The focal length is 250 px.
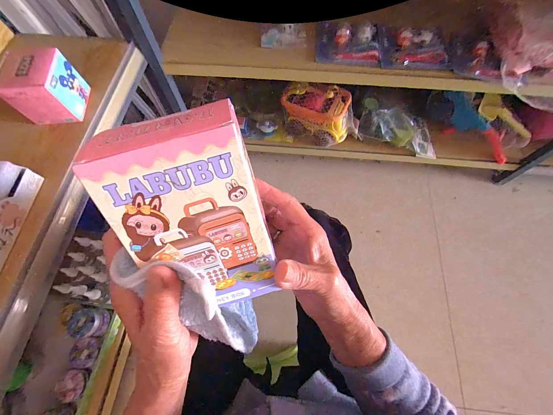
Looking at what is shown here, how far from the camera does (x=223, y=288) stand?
195 mm

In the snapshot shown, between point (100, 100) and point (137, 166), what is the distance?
1.775 ft

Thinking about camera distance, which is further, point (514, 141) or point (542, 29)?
point (514, 141)

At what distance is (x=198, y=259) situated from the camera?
0.180 meters

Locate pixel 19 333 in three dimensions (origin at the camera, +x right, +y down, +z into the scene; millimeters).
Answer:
(-394, 192, 383)

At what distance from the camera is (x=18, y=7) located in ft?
2.083

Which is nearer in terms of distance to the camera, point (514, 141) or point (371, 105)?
point (371, 105)

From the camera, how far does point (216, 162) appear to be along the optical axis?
148mm

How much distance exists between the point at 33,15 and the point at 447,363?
1.517m

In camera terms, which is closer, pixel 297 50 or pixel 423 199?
pixel 297 50

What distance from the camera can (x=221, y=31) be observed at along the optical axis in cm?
67.2

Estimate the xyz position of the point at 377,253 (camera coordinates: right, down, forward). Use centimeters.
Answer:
(35.1, 16.1, 87.1)

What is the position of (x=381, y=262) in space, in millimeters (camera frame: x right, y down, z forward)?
(358, 189, 857)

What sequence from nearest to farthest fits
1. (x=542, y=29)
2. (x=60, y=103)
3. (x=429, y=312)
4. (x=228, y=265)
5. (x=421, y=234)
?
(x=228, y=265)
(x=60, y=103)
(x=542, y=29)
(x=429, y=312)
(x=421, y=234)

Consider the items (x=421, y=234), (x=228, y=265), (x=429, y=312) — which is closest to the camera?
(x=228, y=265)

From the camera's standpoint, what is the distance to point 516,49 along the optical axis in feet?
1.823

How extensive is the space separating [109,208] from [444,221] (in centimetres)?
105.4

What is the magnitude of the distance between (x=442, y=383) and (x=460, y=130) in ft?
2.724

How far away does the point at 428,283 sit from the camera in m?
0.841

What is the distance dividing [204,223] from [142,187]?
42mm

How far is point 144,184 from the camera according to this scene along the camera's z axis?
146 millimetres

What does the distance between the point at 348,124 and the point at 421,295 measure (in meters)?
0.617

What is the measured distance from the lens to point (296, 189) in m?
0.988
